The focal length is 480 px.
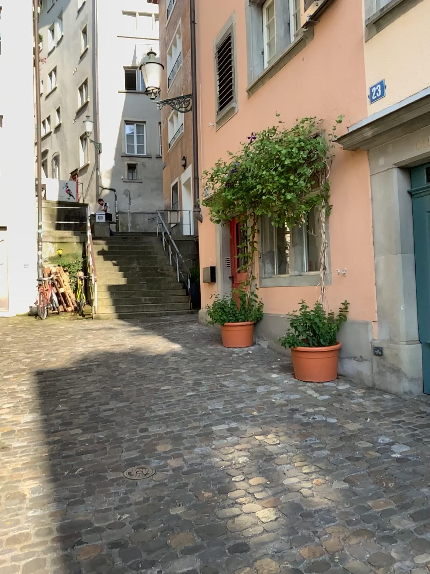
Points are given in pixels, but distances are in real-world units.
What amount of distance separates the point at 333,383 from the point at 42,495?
9.74ft

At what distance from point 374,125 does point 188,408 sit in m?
2.93

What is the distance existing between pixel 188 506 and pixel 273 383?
8.04 feet

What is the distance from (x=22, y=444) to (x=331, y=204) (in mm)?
3589

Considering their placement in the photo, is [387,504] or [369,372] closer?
[387,504]

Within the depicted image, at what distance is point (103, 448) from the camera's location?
3279mm

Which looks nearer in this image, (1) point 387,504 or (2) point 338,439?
(1) point 387,504

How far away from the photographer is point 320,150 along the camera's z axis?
4.87 metres

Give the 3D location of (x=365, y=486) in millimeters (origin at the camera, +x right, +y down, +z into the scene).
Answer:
(813, 1096, 2617)

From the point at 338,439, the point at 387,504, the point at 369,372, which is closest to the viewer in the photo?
the point at 387,504

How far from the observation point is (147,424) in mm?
3740

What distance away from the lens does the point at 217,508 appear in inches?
96.3

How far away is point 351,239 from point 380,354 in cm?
115

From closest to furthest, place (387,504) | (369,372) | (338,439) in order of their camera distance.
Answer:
1. (387,504)
2. (338,439)
3. (369,372)

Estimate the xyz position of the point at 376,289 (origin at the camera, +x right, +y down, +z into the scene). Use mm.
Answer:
(1505, 37, 4504)

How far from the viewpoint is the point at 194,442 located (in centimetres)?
335

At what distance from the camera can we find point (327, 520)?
2.31 meters

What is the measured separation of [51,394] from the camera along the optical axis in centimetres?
462

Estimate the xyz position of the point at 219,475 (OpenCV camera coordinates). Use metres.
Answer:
(0.02, 1.11, 2.82)

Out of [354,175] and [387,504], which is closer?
[387,504]

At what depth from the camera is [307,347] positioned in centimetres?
472

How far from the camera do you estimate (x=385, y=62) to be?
423 cm

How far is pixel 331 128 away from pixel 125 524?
4.07m
